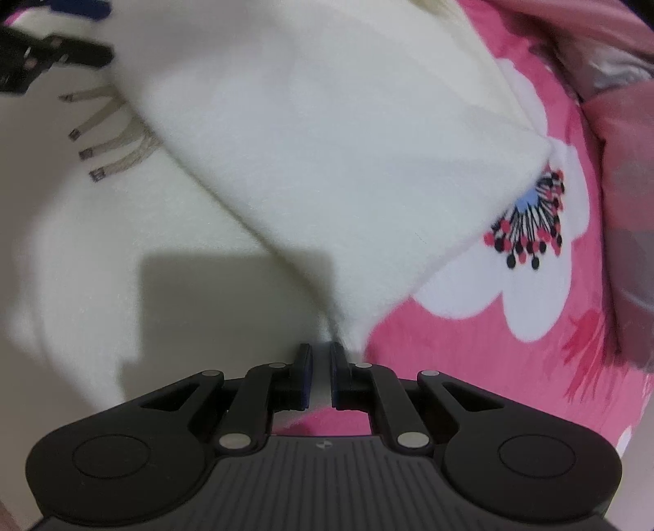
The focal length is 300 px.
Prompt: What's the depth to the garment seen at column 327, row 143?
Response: From where the picture was taken, the garment seen at column 327, row 143 is about 16 cm away.

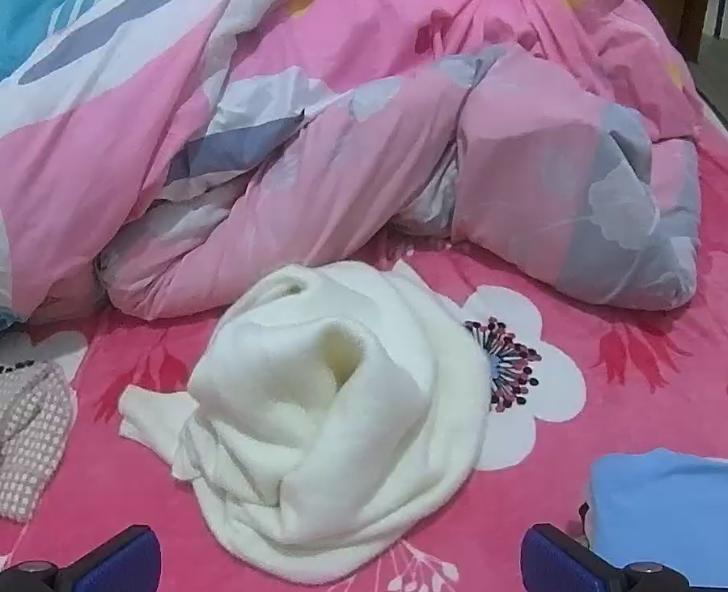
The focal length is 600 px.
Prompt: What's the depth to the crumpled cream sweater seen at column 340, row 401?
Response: From where the picture was taken, the crumpled cream sweater seen at column 340, row 401 is about 51 cm away.

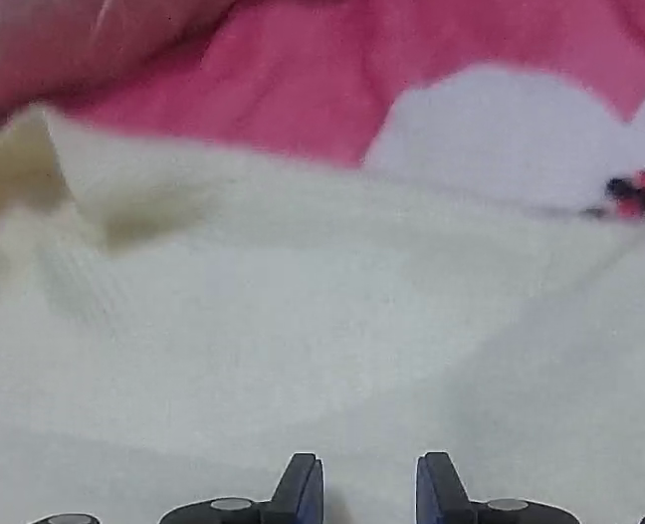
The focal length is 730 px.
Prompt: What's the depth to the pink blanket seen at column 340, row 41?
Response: From where the picture was taken, the pink blanket seen at column 340, row 41 is about 30 cm away.

